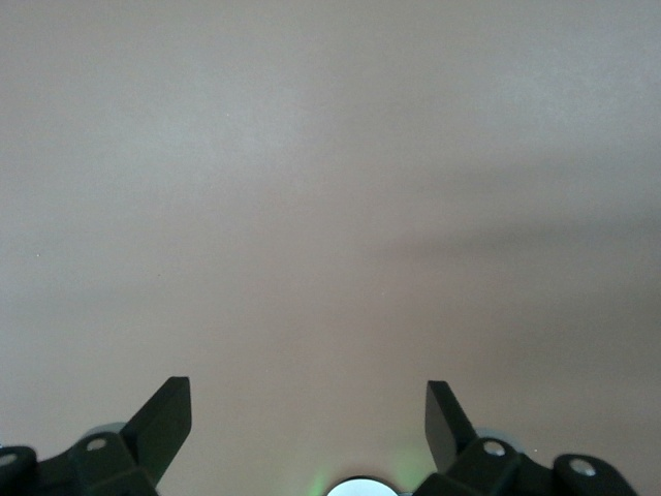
<question>Out of the spot at [240, 89] and the spot at [429, 393], which is closer in?</question>
<answer>It looks like the spot at [429, 393] is nearer.</answer>
<question>What's the distance from my viewpoint to the spot at [349, 148]?</question>
<answer>The spot at [349, 148] sits about 564 mm away.</answer>
<question>Checking: how far is the spot at [135, 166] from my camera right now?</question>
<answer>Its depth is about 583 mm.</answer>
